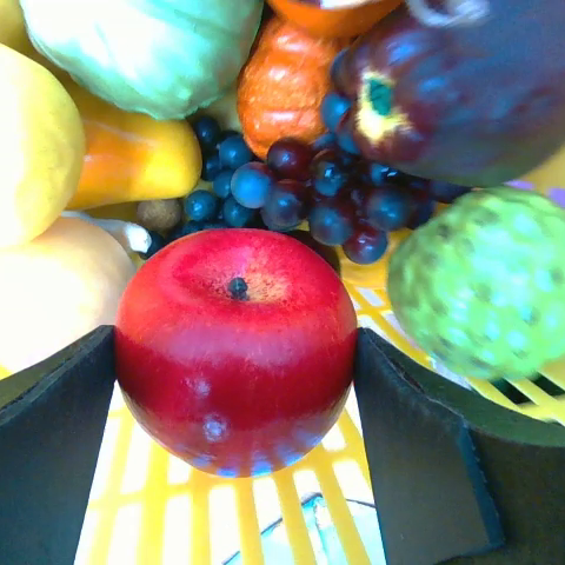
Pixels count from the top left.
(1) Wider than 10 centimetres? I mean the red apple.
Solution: no
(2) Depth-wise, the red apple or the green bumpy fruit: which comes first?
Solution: the red apple
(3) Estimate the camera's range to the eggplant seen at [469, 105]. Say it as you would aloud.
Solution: thirteen centimetres
